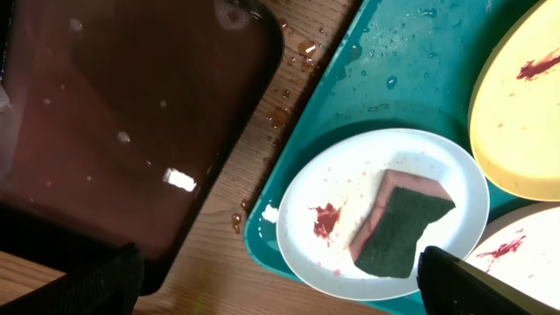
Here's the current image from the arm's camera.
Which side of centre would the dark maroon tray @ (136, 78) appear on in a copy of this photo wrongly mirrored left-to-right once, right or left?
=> Right.
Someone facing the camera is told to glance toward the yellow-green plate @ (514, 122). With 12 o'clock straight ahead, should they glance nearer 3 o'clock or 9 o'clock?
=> 9 o'clock.
